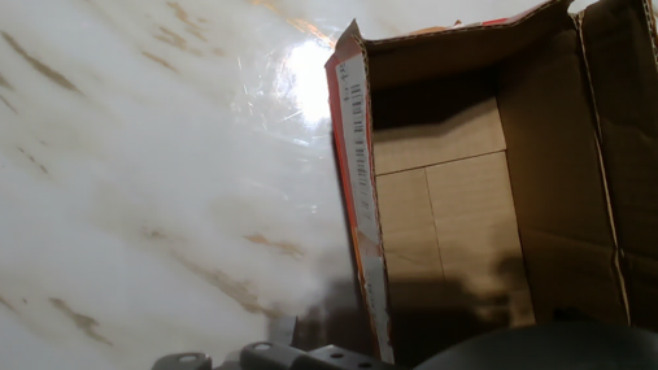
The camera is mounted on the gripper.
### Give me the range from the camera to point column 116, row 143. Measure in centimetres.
Around 42 centimetres

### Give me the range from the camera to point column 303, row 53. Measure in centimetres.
Around 42 centimetres

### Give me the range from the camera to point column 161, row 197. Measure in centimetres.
Around 42 centimetres

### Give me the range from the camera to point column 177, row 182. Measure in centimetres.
Around 42 centimetres

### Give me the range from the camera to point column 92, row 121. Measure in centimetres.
Around 42 centimetres

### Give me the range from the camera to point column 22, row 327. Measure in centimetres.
Around 43 centimetres

